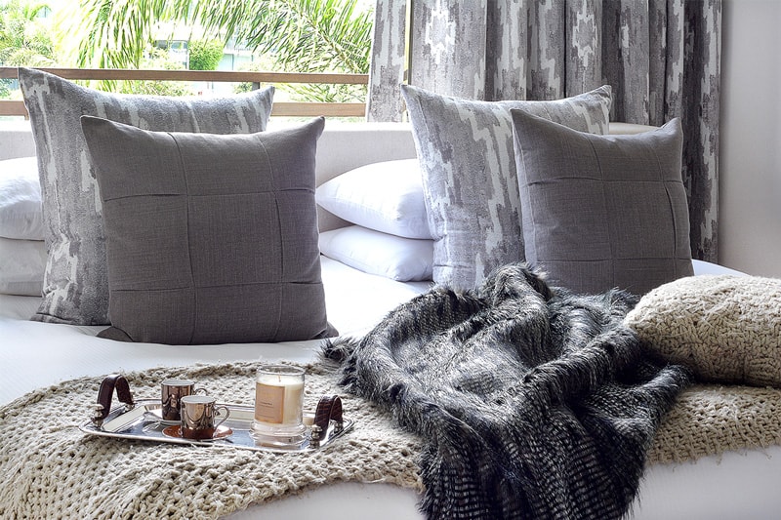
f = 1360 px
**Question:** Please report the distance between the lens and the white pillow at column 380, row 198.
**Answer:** Approx. 122.4 inches

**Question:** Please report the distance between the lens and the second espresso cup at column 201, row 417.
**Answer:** Approx. 75.3 inches

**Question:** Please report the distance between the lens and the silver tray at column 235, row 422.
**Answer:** Approx. 78.6 inches

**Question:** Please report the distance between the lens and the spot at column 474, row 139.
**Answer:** Approx. 118.0 inches

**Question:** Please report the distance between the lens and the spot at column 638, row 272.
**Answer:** Approx. 111.3 inches

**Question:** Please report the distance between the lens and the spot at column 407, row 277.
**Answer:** Approx. 120.0 inches

